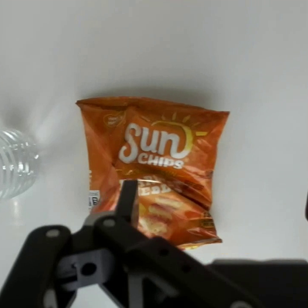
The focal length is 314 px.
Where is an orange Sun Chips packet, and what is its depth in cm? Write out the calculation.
Position in the image: (154, 169)
Edges: (89, 169), (212, 176)
Size in pixels = √((212 - 89)² + (176 - 169)²) = 123 px
Physical size ≈ 11.0 cm
Depth = focal length × physical size / size in pixels = 314 × 11.0 / 123 = 28.1 cm
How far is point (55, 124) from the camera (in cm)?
30.1
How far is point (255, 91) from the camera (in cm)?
28.4
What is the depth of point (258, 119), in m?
0.29
